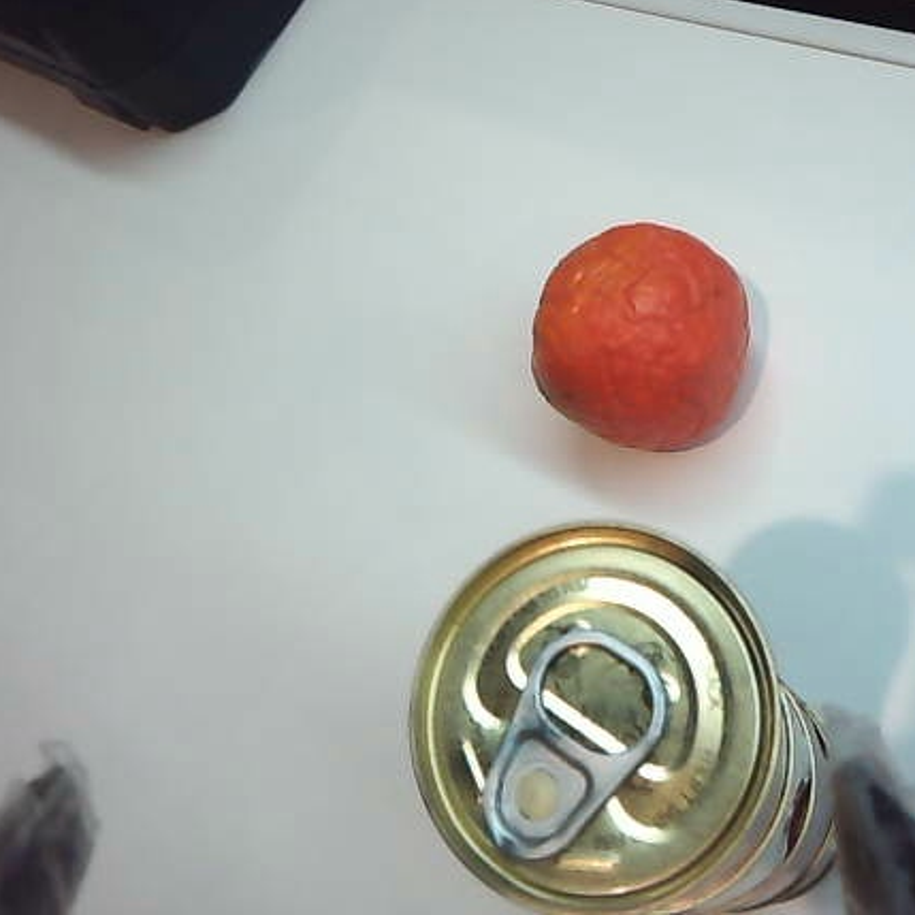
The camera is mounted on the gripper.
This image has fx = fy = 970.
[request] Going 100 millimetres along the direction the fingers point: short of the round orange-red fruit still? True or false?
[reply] True.
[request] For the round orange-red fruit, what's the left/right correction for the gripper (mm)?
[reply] 34 millimetres to the right.
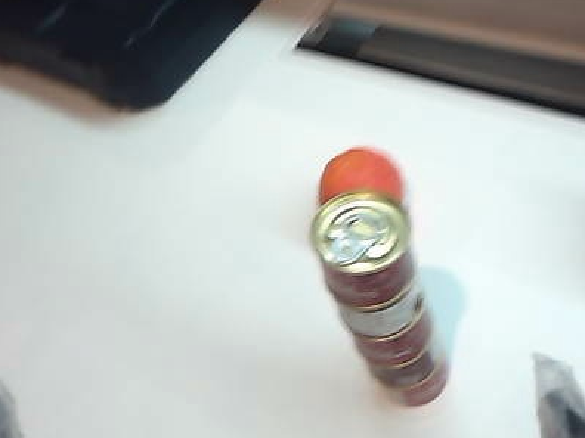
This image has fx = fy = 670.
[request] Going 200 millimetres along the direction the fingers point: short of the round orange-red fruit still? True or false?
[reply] True.
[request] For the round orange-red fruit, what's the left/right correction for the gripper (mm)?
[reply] 22 millimetres to the right.
